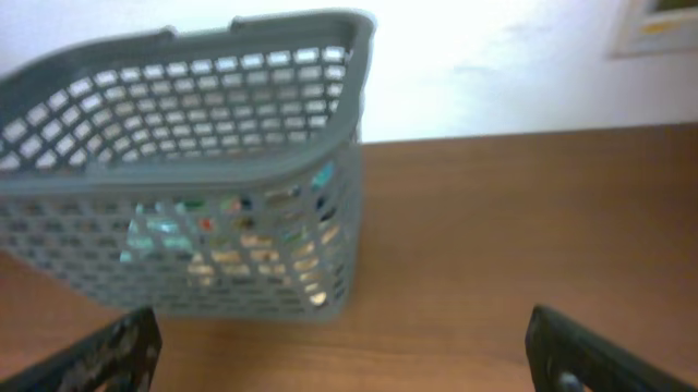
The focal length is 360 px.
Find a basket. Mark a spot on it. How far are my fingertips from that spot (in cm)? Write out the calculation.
Where the fingertips would meet: at (345, 324), depth: about 9.5 cm
Basket: at (180, 154), depth: about 56.3 cm
Forward = object depth - fingertip depth = 56.3 - 9.5 = 46.8 cm
Right of the fingertips: about -26.4 cm
Down from the fingertips: about -10.0 cm
Straight-line distance = sqrt(forward^2 + right^2 + down^2) = sqrt(46.8^2 + (-26.4)^2 + (-10.0)^2) = 54.7 cm
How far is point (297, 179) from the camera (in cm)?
23.1
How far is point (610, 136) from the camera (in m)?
0.605
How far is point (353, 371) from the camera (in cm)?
38.7
